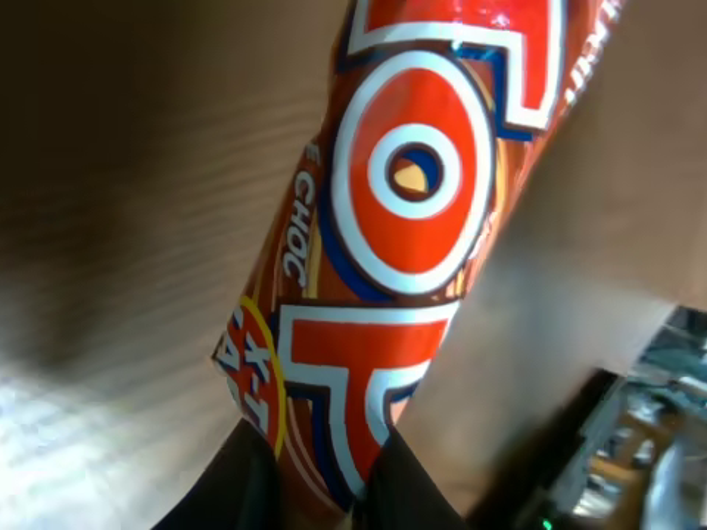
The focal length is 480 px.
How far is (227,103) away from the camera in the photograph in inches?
5.68

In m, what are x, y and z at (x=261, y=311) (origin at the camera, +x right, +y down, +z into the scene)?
(-0.014, 0.007, 0.073)

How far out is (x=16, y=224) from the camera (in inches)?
4.34

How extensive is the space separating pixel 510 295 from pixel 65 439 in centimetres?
26.4

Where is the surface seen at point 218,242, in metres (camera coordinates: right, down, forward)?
(-0.044, -0.007, 0.153)

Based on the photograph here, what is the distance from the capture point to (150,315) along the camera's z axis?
0.141 metres

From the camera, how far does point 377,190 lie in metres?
0.061

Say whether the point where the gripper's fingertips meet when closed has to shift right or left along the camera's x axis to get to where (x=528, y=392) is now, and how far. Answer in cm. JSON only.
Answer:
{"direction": "right", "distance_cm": 14.1}

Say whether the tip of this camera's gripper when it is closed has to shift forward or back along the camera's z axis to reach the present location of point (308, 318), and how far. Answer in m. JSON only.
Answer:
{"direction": "back", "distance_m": 0.028}

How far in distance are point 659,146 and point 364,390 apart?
1.771ft

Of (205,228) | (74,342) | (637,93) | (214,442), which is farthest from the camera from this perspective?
(637,93)

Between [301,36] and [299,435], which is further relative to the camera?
[301,36]

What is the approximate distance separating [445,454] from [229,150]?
23.5 centimetres

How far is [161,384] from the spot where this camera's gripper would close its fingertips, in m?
0.076

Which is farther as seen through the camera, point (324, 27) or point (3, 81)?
point (324, 27)

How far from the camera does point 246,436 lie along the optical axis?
7.8cm

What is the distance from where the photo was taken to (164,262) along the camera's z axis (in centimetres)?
14.0

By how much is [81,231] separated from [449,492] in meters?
0.283

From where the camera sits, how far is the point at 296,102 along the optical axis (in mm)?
162

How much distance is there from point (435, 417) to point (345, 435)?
226 mm

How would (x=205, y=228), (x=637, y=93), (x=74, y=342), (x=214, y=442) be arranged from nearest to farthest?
1. (x=74, y=342)
2. (x=205, y=228)
3. (x=214, y=442)
4. (x=637, y=93)

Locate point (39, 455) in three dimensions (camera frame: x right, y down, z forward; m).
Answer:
(-0.087, 0.053, 0.125)

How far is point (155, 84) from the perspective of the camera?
12.7cm

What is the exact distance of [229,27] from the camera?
139 millimetres

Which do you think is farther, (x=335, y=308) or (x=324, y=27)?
(x=324, y=27)

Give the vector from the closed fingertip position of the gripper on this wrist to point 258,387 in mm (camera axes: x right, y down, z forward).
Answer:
(-8, -15, -21)

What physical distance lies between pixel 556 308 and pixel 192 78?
0.333 m
